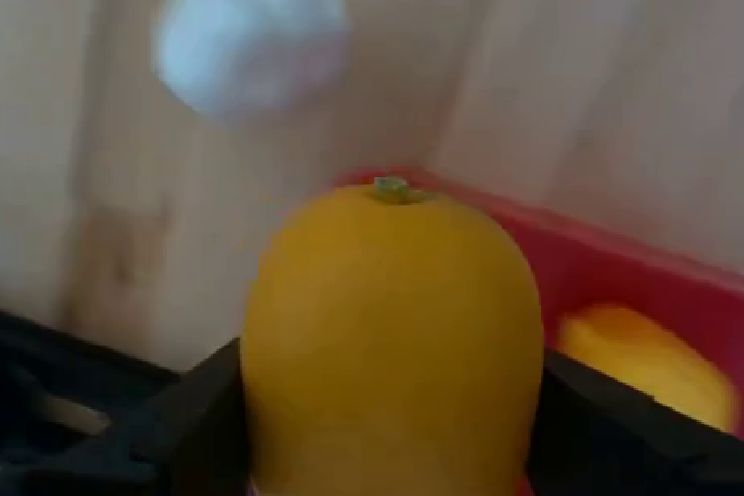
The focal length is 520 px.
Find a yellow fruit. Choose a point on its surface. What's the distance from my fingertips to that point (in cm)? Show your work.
Where the fingertips would meet: pixel (387, 357), depth: about 11.0 cm
Yellow fruit: pixel (393, 334), depth: about 7.4 cm
Forward = object depth - fingertip depth = 7.4 - 11.0 = -3.6 cm
Right of the fingertips: about -0.2 cm
Down from the fingertips: about -0.9 cm
Distance = sqrt(forward^2 + right^2 + down^2) = sqrt((-3.6)^2 + (-0.2)^2 + (-0.9)^2) = 3.7 cm
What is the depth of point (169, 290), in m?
0.234
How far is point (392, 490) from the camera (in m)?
0.078
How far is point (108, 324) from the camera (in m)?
0.243
